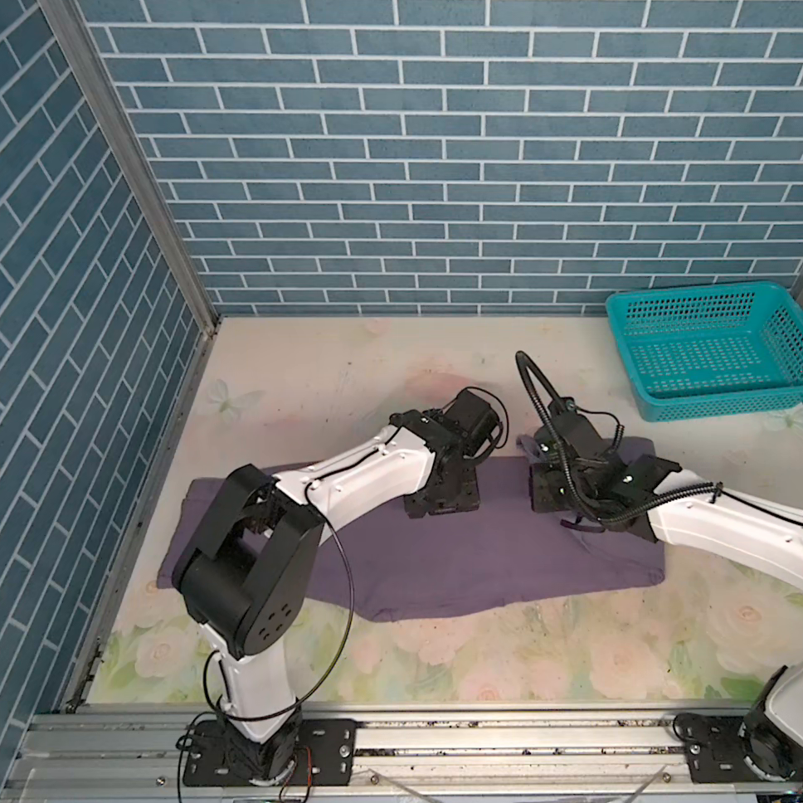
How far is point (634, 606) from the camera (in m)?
0.875
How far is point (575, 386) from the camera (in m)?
1.144
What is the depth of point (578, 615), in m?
0.861
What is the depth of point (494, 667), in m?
0.821
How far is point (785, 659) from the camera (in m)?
0.831
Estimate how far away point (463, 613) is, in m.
0.864
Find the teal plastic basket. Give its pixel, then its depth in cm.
(692, 368), 115.9 cm
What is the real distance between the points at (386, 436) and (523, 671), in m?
0.415
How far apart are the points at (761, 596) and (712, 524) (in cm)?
43.4
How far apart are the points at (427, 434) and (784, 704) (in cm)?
46.0
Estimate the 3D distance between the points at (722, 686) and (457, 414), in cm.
50.7
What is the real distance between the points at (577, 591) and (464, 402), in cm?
34.3
